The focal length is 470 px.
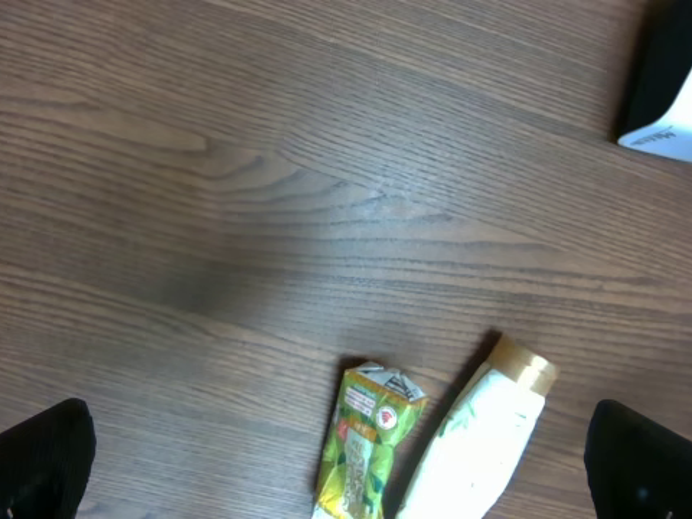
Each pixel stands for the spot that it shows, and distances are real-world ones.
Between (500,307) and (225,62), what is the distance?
0.277 metres

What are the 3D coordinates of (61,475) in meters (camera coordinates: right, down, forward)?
(-0.049, 0.037, 0.078)

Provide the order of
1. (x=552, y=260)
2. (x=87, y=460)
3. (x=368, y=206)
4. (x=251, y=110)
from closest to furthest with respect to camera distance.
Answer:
(x=87, y=460) < (x=251, y=110) < (x=368, y=206) < (x=552, y=260)

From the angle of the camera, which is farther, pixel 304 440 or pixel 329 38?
pixel 304 440

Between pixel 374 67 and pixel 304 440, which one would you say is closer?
pixel 374 67

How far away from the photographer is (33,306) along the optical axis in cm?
31.9

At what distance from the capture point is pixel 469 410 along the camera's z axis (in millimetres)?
349

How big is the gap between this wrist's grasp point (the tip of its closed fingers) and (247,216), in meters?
0.258

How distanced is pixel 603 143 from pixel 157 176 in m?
0.341

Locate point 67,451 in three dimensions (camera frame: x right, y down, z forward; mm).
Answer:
(-48, 33, 79)

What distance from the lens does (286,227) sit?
1.120ft

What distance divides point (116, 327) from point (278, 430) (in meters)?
0.143

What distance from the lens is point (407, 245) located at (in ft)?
1.175

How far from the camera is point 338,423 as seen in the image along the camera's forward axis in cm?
34.2

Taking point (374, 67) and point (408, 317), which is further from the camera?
point (408, 317)

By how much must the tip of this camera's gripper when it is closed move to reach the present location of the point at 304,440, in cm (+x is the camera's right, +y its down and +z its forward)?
(-2.9, 10.8, 27.0)

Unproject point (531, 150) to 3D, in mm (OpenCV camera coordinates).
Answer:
(143, -84, 365)

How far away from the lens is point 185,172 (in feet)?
1.064

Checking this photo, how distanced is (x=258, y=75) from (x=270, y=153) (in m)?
0.054

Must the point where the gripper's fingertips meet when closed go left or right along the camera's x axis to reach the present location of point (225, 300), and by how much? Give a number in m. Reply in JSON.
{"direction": "left", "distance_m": 0.085}

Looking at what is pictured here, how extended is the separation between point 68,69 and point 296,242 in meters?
0.191

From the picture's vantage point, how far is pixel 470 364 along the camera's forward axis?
380 mm

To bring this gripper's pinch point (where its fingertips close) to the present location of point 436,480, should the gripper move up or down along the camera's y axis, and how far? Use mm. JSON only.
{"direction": "down", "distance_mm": 131}

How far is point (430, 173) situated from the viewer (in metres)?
0.354

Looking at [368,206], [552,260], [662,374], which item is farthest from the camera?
[662,374]

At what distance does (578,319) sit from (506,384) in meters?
0.099

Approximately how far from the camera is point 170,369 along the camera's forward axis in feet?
1.116
